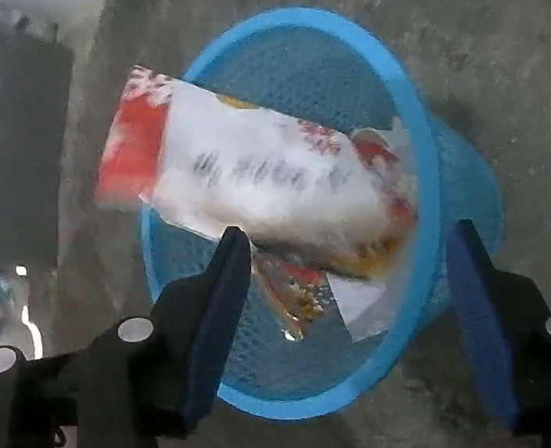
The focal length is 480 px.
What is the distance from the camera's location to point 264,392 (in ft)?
0.96

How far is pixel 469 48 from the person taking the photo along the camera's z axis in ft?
1.35

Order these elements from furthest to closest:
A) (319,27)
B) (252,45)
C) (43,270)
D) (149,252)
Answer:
(43,270), (149,252), (252,45), (319,27)

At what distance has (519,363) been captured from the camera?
2.94 inches

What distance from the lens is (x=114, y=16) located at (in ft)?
3.21

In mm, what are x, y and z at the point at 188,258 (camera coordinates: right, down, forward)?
(-72, 30, 393)

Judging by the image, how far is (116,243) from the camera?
887 millimetres

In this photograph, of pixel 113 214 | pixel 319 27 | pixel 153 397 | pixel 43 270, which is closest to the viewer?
pixel 153 397

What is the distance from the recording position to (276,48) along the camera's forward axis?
0.31 metres

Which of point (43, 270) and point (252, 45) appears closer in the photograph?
point (252, 45)

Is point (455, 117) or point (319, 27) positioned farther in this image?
point (455, 117)

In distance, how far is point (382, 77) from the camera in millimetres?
224

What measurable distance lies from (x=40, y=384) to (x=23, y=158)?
1.13m

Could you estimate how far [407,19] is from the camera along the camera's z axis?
18.16 inches

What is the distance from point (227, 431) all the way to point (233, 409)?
45 mm

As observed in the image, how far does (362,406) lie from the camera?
0.50 m

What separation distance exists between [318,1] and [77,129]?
2.412ft

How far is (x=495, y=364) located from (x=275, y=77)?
0.31 meters

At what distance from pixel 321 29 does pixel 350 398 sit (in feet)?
0.67

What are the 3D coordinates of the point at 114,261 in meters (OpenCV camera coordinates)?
(-0.307, 0.082, 0.888)

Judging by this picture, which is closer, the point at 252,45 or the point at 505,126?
the point at 252,45

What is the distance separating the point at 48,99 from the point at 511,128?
1081 millimetres

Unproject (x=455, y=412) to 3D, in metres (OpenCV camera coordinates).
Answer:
(0.165, 0.193, 0.426)
